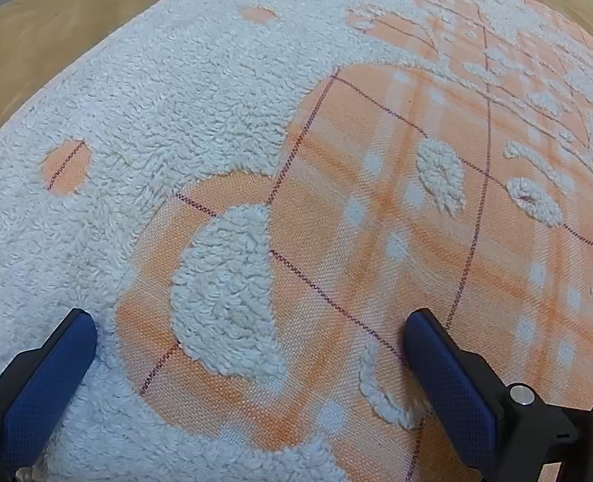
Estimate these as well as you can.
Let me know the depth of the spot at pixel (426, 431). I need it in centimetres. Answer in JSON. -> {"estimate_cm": 8.6}
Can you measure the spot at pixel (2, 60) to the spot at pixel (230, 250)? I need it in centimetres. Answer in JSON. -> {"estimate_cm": 18.9}
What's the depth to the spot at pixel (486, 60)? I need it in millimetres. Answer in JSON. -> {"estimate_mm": 190}
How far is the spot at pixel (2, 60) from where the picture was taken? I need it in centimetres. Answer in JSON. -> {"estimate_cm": 14.8}
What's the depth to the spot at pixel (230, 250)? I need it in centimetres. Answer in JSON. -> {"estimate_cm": 10.6}
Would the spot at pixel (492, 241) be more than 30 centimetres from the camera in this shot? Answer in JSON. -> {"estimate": false}
